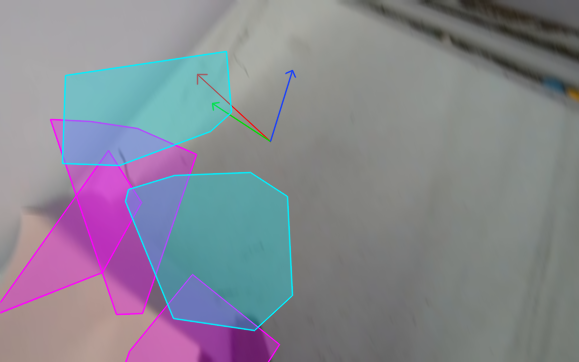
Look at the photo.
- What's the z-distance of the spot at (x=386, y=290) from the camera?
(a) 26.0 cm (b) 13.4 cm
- (a) 26.0 cm
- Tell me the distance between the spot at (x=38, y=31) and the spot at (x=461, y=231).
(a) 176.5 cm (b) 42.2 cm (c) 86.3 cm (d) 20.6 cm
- (b) 42.2 cm
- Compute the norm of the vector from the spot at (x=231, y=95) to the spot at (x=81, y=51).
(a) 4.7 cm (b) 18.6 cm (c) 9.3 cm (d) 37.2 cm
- (b) 18.6 cm
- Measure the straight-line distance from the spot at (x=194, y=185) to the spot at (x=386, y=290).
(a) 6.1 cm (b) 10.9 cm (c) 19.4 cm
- (c) 19.4 cm
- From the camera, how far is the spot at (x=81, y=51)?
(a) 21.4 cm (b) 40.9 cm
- (b) 40.9 cm
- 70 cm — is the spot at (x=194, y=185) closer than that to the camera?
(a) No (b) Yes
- (b) Yes
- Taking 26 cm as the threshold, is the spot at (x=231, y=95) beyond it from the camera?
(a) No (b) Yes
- (b) Yes
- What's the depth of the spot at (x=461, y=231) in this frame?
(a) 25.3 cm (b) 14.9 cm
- (a) 25.3 cm
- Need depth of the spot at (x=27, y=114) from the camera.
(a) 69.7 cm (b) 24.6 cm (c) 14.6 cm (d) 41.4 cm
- (d) 41.4 cm
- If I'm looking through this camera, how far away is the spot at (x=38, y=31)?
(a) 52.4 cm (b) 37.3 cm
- (b) 37.3 cm
